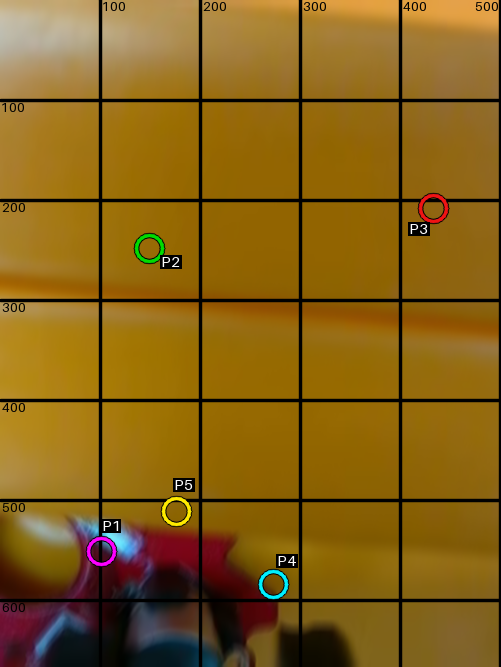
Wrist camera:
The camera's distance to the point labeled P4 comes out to one hundred sixteen millimetres.
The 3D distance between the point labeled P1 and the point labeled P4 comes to thirty-three millimetres.
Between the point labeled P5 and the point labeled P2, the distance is seventeen millimetres.
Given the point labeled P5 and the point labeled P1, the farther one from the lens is the point labeled P1.
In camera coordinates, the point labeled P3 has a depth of thirty-six millimetres.
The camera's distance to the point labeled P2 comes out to thirty-five millimetres.
